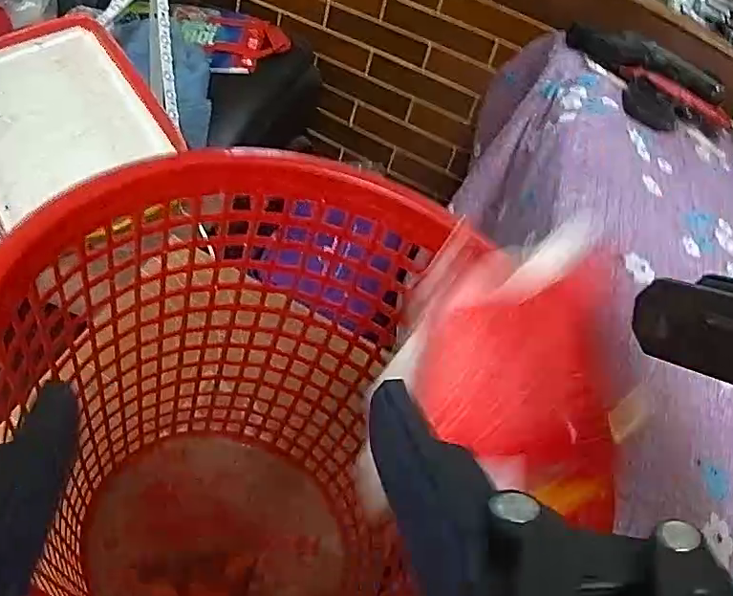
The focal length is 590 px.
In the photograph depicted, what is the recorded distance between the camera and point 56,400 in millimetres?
100

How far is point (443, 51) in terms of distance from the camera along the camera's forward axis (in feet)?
2.98

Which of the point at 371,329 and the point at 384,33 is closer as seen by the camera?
the point at 371,329

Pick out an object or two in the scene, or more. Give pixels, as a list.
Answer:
- red mesh basket [191,292]
- brown snack wrapper [524,367]

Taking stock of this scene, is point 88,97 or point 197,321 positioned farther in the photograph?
point 88,97

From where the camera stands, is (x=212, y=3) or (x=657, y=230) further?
(x=212, y=3)

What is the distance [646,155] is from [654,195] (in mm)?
75

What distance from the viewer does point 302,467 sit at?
30.0cm

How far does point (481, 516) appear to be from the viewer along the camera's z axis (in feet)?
0.28

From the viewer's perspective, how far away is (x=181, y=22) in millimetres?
871

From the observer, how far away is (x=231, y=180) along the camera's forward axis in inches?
8.43

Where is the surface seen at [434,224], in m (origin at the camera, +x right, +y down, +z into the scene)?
(0.027, -0.029, 0.232)

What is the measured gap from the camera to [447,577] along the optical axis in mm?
80

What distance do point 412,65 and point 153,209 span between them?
0.84 metres

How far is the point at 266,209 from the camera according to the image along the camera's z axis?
23.1 cm

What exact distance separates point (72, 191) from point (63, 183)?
432 mm

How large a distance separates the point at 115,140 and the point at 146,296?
1.403ft

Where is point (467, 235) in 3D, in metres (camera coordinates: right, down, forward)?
(0.041, -0.024, 0.231)
